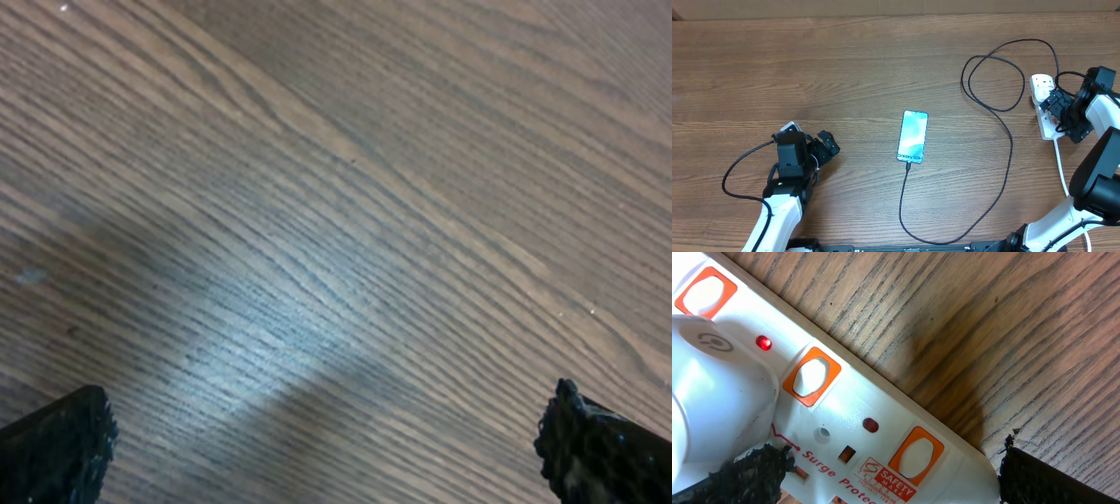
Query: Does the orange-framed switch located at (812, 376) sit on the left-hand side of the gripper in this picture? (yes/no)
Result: yes
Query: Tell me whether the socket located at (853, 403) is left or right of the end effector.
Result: left
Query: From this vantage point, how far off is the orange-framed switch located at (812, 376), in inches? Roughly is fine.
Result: about 4 inches
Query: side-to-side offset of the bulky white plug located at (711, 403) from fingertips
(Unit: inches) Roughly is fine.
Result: 2 inches left
